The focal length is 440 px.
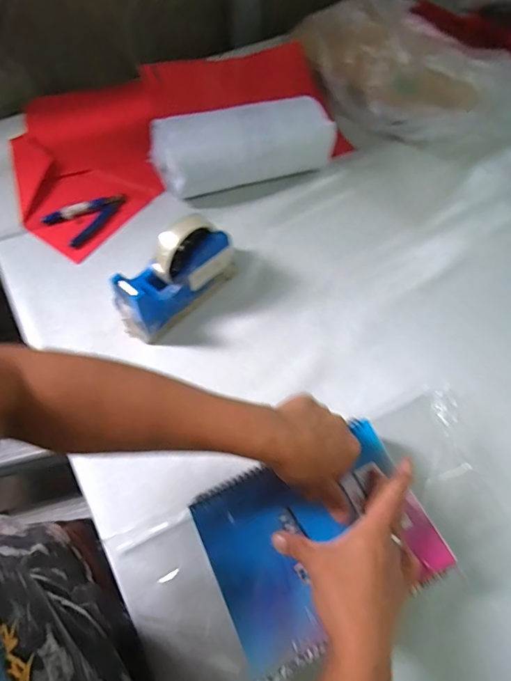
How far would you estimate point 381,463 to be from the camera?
0.44m

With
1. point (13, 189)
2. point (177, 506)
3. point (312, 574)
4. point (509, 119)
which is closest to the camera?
point (312, 574)

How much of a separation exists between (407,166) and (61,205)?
0.54 meters

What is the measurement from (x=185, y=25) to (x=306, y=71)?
0.964 feet

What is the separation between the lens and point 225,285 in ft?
1.94

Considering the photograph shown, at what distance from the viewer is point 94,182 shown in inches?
26.26

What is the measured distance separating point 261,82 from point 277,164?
0.686 ft

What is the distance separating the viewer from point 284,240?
0.63 metres

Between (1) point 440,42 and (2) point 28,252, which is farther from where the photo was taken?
(1) point 440,42

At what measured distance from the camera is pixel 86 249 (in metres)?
0.62

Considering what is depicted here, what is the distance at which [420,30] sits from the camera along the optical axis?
30.25 inches

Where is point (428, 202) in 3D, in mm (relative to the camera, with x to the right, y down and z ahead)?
(270, -214, 681)

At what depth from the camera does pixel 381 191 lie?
683mm

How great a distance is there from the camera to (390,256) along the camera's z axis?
2.069 feet

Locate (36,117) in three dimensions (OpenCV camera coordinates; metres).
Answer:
(-0.370, -0.377, 0.737)

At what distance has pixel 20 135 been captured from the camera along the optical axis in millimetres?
727

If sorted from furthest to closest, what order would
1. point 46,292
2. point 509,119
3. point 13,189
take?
point 509,119, point 13,189, point 46,292

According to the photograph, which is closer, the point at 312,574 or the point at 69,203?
the point at 312,574

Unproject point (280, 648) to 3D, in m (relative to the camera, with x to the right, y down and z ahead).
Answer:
(0.021, 0.254, 0.360)

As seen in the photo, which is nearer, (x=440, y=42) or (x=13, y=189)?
(x=13, y=189)

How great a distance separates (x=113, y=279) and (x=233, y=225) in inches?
8.04

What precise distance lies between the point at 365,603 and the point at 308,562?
2.22 inches

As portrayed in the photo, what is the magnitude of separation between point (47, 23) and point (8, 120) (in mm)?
168
